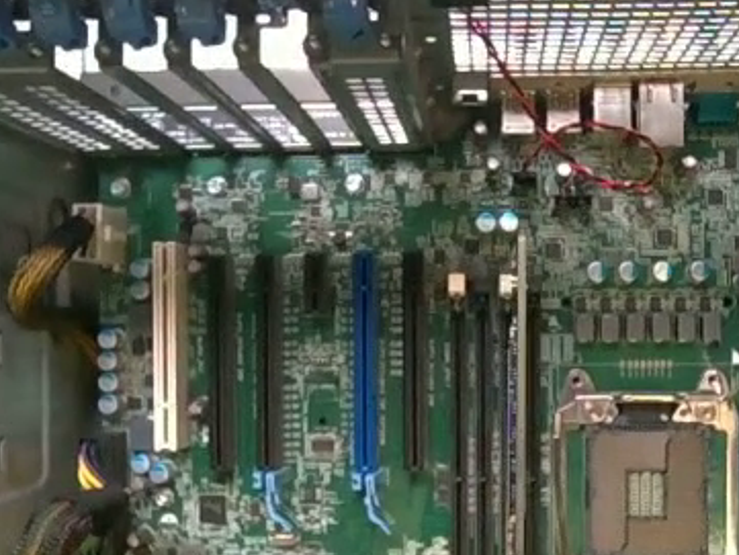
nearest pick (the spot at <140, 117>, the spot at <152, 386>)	spot at <140, 117>
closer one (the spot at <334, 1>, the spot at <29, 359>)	spot at <334, 1>
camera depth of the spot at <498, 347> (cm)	33.1
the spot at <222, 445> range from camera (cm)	33.6
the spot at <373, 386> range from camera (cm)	33.3
